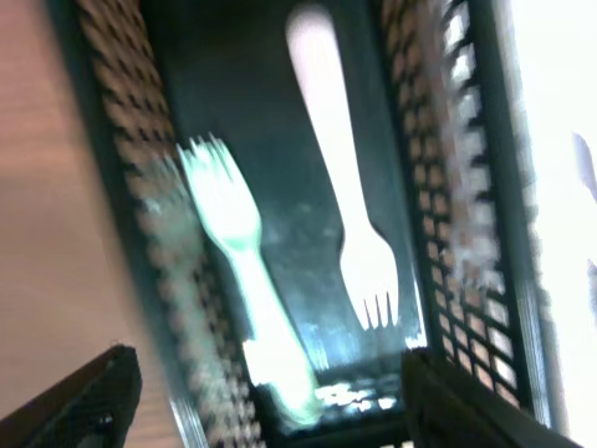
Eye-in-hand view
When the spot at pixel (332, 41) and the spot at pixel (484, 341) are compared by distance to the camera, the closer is the spot at pixel (484, 341).
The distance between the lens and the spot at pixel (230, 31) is 18.7 cm.
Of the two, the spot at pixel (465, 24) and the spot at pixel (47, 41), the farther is the spot at pixel (47, 41).
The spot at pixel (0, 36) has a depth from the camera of 18.3 cm.
